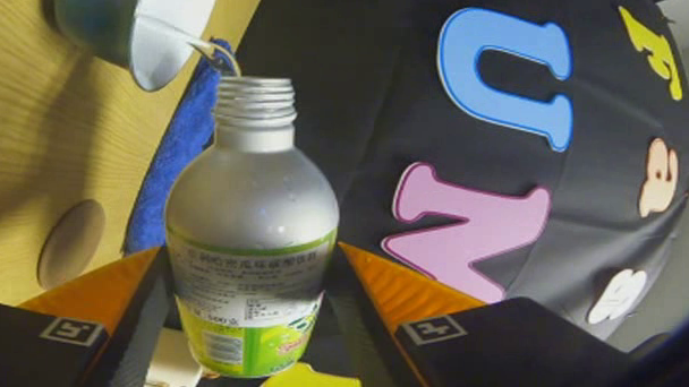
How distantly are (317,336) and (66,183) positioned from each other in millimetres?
499

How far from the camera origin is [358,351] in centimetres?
10.5

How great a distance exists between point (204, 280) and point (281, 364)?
66 millimetres

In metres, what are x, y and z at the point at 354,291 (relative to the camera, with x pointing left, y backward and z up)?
(-0.005, -0.118, -0.038)

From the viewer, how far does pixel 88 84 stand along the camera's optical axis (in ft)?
0.439

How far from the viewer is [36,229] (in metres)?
0.137

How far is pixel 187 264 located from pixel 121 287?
0.024 meters

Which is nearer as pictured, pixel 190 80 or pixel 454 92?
pixel 190 80

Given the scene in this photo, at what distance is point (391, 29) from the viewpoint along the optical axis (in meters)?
0.546

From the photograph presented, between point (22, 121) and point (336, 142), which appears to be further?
point (336, 142)

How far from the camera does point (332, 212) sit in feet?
0.403

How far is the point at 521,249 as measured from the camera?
58.1 centimetres

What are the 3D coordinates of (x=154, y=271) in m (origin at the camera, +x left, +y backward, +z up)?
(0.063, -0.112, -0.034)

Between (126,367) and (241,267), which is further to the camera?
(241,267)

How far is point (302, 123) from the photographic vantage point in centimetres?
56.1

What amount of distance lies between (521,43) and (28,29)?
0.664m

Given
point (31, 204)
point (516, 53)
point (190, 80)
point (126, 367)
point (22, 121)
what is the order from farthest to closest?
point (516, 53) → point (190, 80) → point (31, 204) → point (22, 121) → point (126, 367)

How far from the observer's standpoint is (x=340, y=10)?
54.0 centimetres

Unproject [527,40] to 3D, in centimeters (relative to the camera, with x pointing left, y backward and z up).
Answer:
(-34.3, -52.6, 27.1)

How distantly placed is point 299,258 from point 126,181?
22.2 cm

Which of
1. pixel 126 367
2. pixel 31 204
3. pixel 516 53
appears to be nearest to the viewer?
pixel 126 367

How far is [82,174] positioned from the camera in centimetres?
17.0

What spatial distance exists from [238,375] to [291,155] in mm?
111
